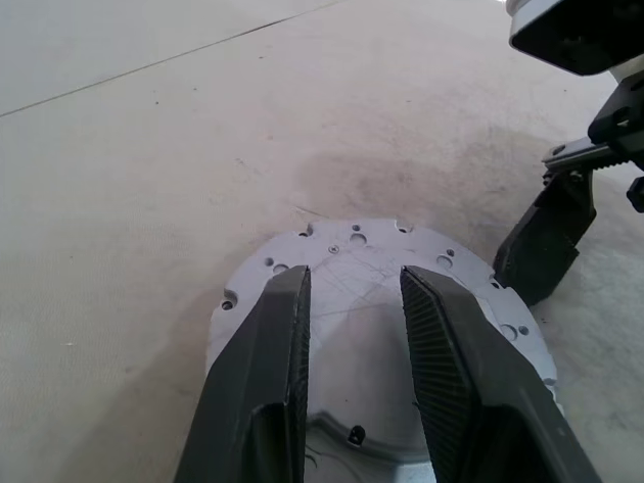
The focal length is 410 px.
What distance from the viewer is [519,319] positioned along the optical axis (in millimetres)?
125

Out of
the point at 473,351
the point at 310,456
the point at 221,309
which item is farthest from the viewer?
the point at 221,309

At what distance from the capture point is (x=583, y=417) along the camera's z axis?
149 millimetres

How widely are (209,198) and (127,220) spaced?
3.6 centimetres

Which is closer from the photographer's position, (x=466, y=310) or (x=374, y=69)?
(x=466, y=310)

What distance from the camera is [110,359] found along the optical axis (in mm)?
135

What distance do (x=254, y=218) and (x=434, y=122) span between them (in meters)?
0.145

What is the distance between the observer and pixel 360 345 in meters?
0.103

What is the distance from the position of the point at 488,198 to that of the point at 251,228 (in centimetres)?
12.7

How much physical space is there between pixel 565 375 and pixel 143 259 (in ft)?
0.574

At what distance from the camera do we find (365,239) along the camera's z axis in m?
0.132

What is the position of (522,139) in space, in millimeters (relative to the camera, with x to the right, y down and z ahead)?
(131, -67, 260)

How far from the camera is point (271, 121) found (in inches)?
9.09

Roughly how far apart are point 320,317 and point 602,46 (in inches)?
4.95

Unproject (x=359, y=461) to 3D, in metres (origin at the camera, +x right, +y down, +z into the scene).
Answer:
(0.008, 0.048, 0.087)

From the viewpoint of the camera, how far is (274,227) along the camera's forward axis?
177 mm

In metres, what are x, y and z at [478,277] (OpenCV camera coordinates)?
(0.053, 0.012, 0.135)

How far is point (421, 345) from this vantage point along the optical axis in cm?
8.4

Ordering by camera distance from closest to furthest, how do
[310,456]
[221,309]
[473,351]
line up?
[473,351]
[310,456]
[221,309]

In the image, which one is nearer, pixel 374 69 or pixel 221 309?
pixel 221 309

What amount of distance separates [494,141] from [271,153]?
5.63 inches

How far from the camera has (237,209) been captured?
0.183 metres

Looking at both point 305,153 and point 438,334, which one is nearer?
point 438,334
